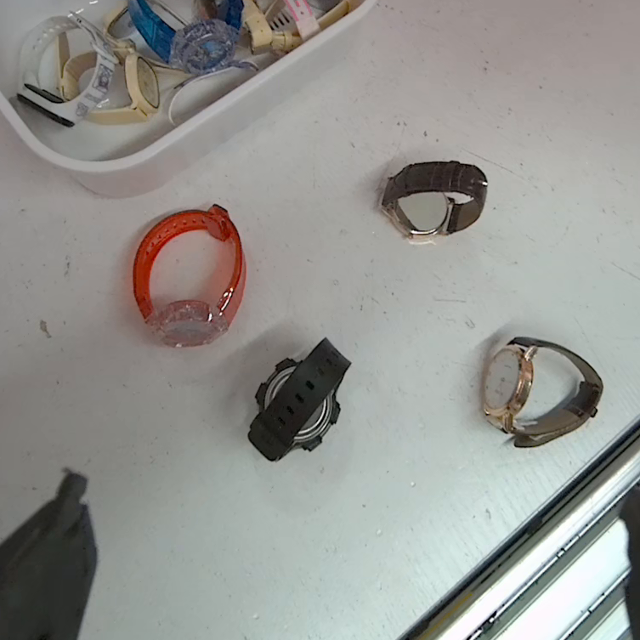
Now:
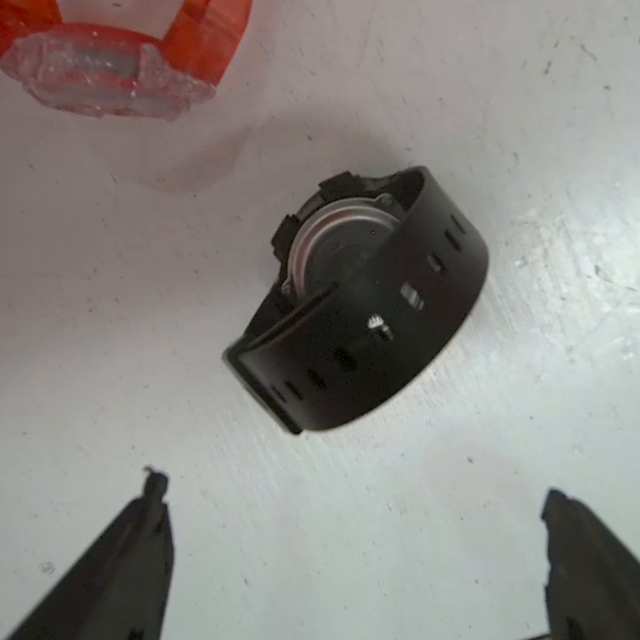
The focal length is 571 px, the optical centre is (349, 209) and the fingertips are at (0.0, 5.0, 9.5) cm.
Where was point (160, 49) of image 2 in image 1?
[217, 307]
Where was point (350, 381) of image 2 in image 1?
[293, 417]
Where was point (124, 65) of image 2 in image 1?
[203, 313]
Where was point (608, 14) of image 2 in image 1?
[378, 286]
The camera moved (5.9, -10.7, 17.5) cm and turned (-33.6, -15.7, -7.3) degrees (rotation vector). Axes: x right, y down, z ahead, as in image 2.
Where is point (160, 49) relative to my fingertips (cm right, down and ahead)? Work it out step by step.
In image 1: (217, 307)
Lens distortion: small
Corrected for the turn = (217, 307) rotated by (33.6, 15.7, 7.3) degrees = (387, -52)
Disparity in x = 387 − 160 = 227 px
Pixels from centre = 387 − 349 = 38 px
Depth = (focal length × move right − pixels from centre × move ahead) / disparity = (571 × 5.9 − 38 × 17.5) / 227 = (3368.9 − 665) / 227 = 2703.9 / 227 = 11.9 cm
Right of the camera ≈ -4.0 cm
Down from the camera ≈ -3.1 cm
From the fingertips = (right, down, depth) − fingertips = (-4.0, -3.1, 11.9) − (0.0, 5.0, 9.5) = (-4.0, -8.1, 2.4) cm
Is that point where the fingertips would close? no
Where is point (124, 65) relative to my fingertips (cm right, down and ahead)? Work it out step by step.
In image 1: (203, 313)
Lens distortion: small
Corrected for the turn = (203, 313) rotated by (33.6, 15.7, 7.3) degrees = (372, -46)
Disparity in x = 372 − 124 = 248 px
Pixels from centre = 372 − 349 = 23 px
Depth = (focal length × move right − pixels from centre × move ahead) / disparity = (571 × 5.9 − 23 × 17.5) / 248 = (3368.9 − 402.5) / 248 = 2966.4 / 248 = 12.0 cm
Right of the camera = (x − centre x) × depth / focal length = (124 − 349) × 12.0 / 571 = -4.7 cm
Down from the camera = (y − centre y) × depth / focal length = (65 − 209) × 12.0 / 571 = -3.0 cm
From the fingertips = (right, down, depth) − fingertips = (-4.7, -3.0, 12.0) − (0.0, 5.0, 9.5) = (-4.7, -8.0, 2.5) cm
Is that point where the fingertips would close? no
